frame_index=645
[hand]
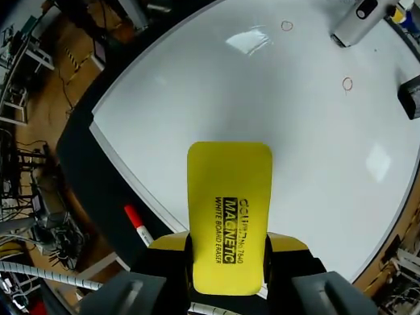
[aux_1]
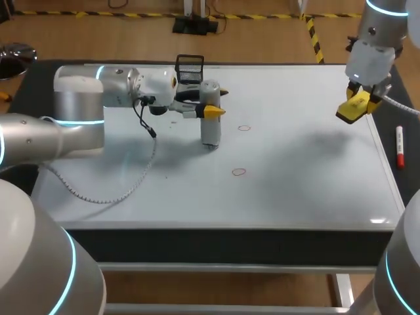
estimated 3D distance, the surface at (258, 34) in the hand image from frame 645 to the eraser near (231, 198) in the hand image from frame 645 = 11.0 in.
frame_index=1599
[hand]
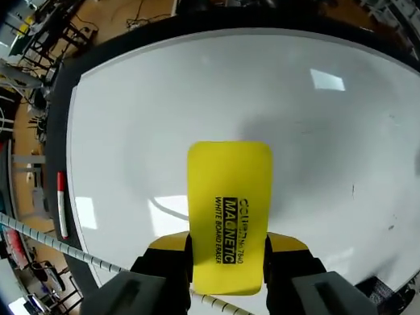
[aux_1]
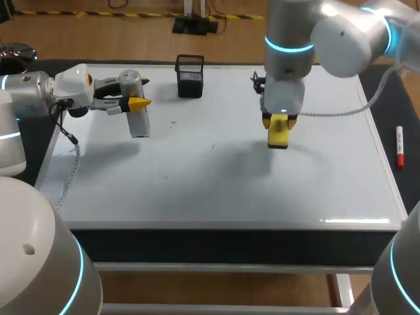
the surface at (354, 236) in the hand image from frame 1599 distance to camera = 6.2 in.
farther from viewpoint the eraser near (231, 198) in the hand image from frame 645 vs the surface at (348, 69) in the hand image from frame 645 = The surface at (348, 69) in the hand image from frame 645.
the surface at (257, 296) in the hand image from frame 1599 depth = 6.9 in.
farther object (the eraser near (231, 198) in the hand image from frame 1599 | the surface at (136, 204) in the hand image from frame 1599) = The surface at (136, 204) in the hand image from frame 1599.
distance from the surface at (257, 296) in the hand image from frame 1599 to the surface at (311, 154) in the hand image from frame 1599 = 8.3 in.
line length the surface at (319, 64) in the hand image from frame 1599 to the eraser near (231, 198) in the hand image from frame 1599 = 8.6 in.
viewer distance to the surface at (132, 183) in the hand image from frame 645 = 9.3 in.
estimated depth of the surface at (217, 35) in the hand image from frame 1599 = 7.7 in.
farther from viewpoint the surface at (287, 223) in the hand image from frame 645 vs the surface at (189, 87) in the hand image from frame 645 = The surface at (189, 87) in the hand image from frame 645.
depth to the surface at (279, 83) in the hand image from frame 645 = 8.5 in.
